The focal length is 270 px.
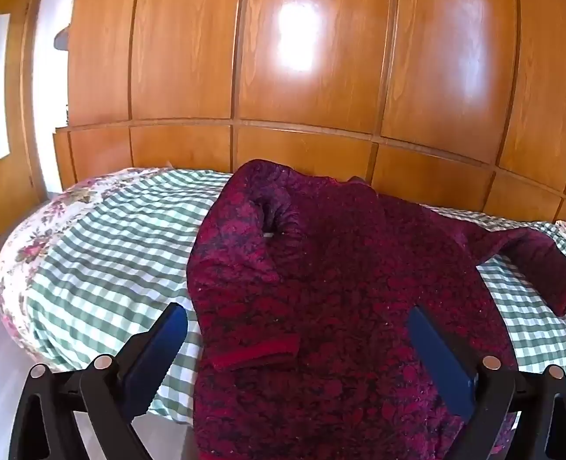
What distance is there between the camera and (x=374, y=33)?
1.673 feet

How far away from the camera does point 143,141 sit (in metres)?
0.79

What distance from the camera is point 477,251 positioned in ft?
1.34

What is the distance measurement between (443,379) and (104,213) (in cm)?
61.6

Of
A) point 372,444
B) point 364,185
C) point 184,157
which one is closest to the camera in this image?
point 372,444

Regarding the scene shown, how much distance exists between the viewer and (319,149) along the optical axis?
0.71 metres

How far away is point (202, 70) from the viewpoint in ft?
2.11

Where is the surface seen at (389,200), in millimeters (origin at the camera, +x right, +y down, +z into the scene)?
(234, -64, 556)

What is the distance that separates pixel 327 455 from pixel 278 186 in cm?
45.3

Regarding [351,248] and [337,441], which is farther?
[351,248]

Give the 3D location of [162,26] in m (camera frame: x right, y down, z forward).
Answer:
(-0.373, -0.607, 0.574)

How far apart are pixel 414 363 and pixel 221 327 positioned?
7.57 inches

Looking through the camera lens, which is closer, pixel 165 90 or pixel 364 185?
pixel 364 185

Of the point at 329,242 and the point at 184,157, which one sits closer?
the point at 329,242

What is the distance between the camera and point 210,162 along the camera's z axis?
0.79 metres

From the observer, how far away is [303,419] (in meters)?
0.20

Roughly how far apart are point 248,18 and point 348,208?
56.9 centimetres

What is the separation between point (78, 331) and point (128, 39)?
33.53 inches

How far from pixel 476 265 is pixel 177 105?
0.86 meters

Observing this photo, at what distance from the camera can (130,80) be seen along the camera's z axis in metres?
0.68

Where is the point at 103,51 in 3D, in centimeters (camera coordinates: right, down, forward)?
(-64.0, -61.8, 62.5)

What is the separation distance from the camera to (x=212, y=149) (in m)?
0.77

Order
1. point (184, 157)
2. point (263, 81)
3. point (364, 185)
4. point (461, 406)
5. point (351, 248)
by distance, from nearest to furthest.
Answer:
1. point (461, 406)
2. point (351, 248)
3. point (364, 185)
4. point (263, 81)
5. point (184, 157)
